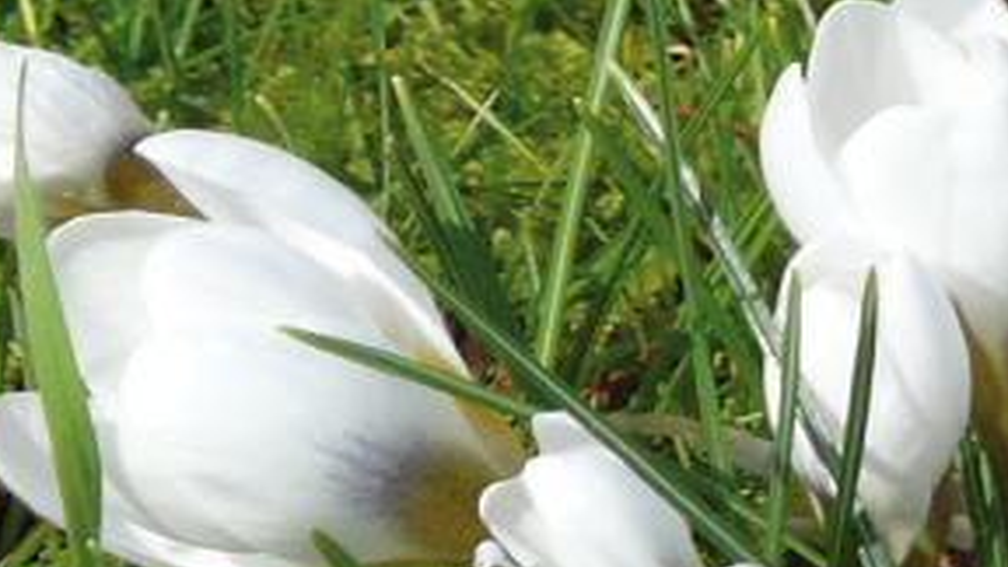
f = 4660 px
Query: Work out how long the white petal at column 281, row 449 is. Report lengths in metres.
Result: About 0.033 m
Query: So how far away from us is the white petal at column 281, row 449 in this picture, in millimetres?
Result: About 418 mm
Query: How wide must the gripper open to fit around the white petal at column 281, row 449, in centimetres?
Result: About 1.9 cm
